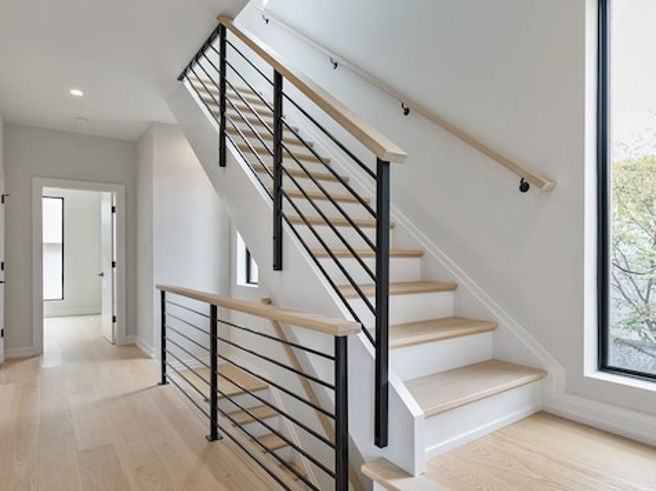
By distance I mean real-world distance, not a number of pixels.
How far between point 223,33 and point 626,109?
231cm

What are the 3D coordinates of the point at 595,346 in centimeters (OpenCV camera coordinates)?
(124, 47, 199)

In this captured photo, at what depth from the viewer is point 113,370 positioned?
13.2 feet

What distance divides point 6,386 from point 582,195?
4.33m

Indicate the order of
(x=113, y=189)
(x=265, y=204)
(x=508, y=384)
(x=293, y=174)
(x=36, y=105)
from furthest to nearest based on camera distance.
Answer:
(x=113, y=189)
(x=36, y=105)
(x=293, y=174)
(x=265, y=204)
(x=508, y=384)

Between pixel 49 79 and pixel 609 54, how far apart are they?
3.94 metres

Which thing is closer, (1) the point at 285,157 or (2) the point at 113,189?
(1) the point at 285,157

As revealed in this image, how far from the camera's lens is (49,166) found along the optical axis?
16.0 ft

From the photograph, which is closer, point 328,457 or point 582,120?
point 582,120

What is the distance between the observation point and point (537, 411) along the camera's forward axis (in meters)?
2.06

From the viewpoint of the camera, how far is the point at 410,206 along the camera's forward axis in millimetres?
2867

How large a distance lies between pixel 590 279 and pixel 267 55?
197 cm

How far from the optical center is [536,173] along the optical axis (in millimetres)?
2182

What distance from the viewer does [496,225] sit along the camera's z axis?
235 centimetres

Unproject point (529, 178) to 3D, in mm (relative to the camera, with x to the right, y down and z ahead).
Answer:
(979, -324, 2101)

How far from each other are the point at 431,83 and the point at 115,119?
3428mm

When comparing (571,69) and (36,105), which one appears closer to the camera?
(571,69)

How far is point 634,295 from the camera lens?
6.37 feet

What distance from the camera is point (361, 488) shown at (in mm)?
2181

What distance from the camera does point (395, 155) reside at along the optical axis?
4.71 feet

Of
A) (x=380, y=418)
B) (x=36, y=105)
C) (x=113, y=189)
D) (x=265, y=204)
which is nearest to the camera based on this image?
(x=380, y=418)

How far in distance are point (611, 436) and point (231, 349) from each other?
3788 millimetres

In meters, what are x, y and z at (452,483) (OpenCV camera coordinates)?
(0.41, 0.79, 1.43)
